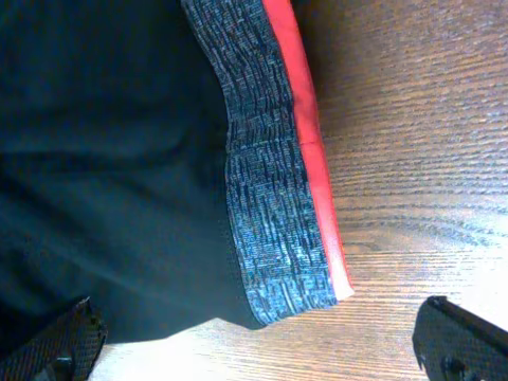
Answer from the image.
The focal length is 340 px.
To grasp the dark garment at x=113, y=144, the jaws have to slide left.
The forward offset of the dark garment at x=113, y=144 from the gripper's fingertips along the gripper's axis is 10.6 cm.
